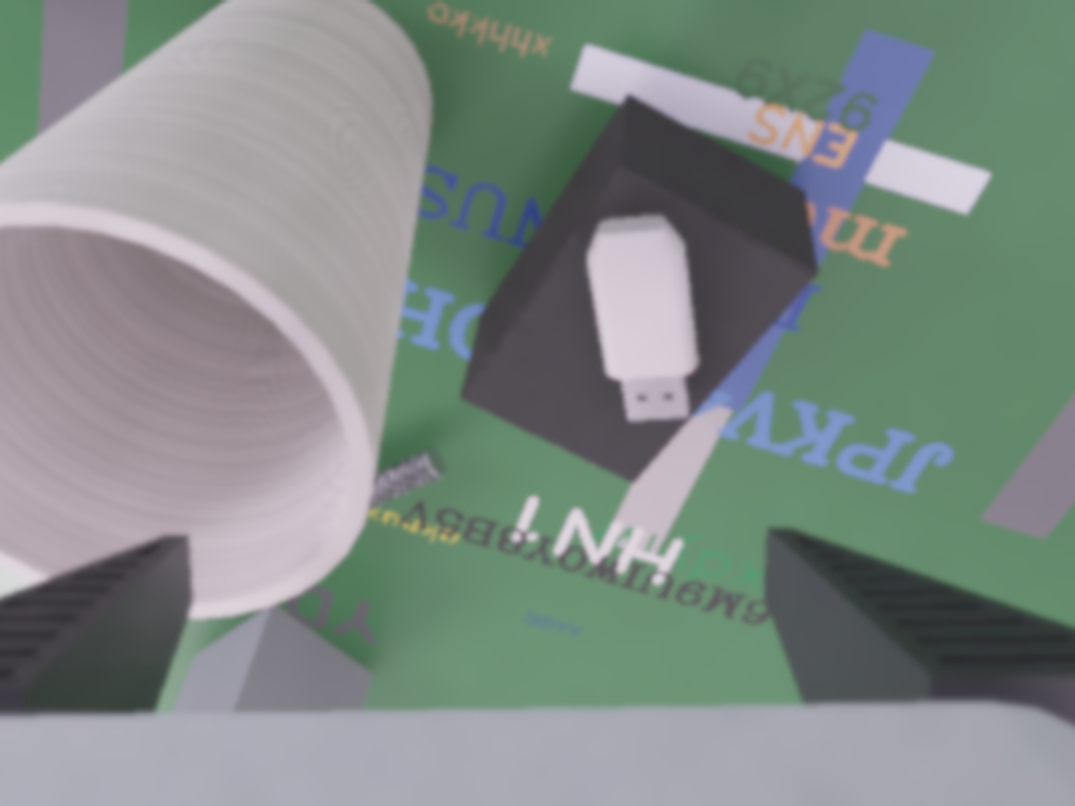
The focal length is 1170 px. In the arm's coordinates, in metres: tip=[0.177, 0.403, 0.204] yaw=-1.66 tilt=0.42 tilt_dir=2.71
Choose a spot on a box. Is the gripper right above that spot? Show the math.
Box: pixel (555, 306)
Where the gripper would land: (551, 187)
Gap right in the picture ~ 0.004 m
Gap up in the picture ~ -0.008 m
Picture right, in the arm's axes = (cos(yaw), sin(yaw)) = (cos(-1.66), sin(-1.66)) = (-0.089, -0.996)
Picture up, in the arm's axes = (-sin(yaw), cos(yaw)) = (0.996, -0.089)
Move = gap right * picture right + gap up * picture up = 0.004 * (-0.089, -0.996) + (-0.008) * (0.996, -0.089) = (-0.008, -0.003) m
Target = tip + move = (0.177, 0.403) + (-0.008, -0.003) = (0.169, 0.400) m
Length of the move = sqrt((-0.008)**2 + (-0.003)**2) = 0.009 m
Lined up (within 0.02 m)? 0.009 < 0.02, so yes
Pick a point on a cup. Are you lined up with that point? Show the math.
Cup: pixel (137, 349)
Where the gripper would land: (551, 187)
Gap right in the picture ~ -0.070 m
Gap up in the picture ~ -0.004 m
Picture right, in the arm's axes = (cos(yaw), sin(yaw)) = (cos(-1.66), sin(-1.66)) = (-0.089, -0.996)
Picture up, in the arm's axes = (-sin(yaw), cos(yaw)) = (0.996, -0.089)
Move = gap right * picture right + gap up * picture up = -0.070 * (-0.089, -0.996) + (-0.004) * (0.996, -0.089) = (0.002, 0.070) m
Target = tip + move = (0.177, 0.403) + (0.002, 0.070) = (0.179, 0.473) m
Length of the move = sqrt(0.002**2 + 0.070**2) = 0.070 m
Lined up (within 0.02 m)? 0.070 >= 0.02, so no
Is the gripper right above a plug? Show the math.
Plug: pixel (643, 312)
Where the gripper would land: (551, 187)
Gap right in the picture ~ 0.021 m
Gap up in the picture ~ -0.002 m
Picture right, in the arm's axes = (cos(yaw), sin(yaw)) = (cos(-1.66), sin(-1.66)) = (-0.089, -0.996)
Picture up, in the arm's axes = (-sin(yaw), cos(yaw)) = (0.996, -0.089)
Move = gap right * picture right + gap up * picture up = 0.021 * (-0.089, -0.996) + (-0.002) * (0.996, -0.089) = (-0.004, -0.021) m
Target = tip + move = (0.177, 0.403) + (-0.004, -0.021) = (0.173, 0.382) m
Length of the move = sqrt((-0.004)**2 + (-0.021)**2) = 0.021 m
Lined up (within 0.02 m)? 0.021 >= 0.02, so no
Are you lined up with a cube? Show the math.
Cube: pixel (272, 671)
Where the gripper would land: (551, 187)
Gap right in the picture ~ -0.073 m
Gap up in the picture ~ -0.151 m
Picture right, in the arm's axes = (cos(yaw), sin(yaw)) = (cos(-1.66), sin(-1.66)) = (-0.089, -0.996)
Picture up, in the arm's axes = (-sin(yaw), cos(yaw)) = (0.996, -0.089)
Move = gap right * picture right + gap up * picture up = -0.073 * (-0.089, -0.996) + (-0.151) * (0.996, -0.089) = (-0.144, 0.086) m
Target = tip + move = (0.177, 0.403) + (-0.144, 0.086) = (0.033, 0.489) m
Length of the move = sqrt((-0.144)**2 + 0.086**2) = 0.168 m
Lined up (within 0.02 m)? 0.168 >= 0.02, so no
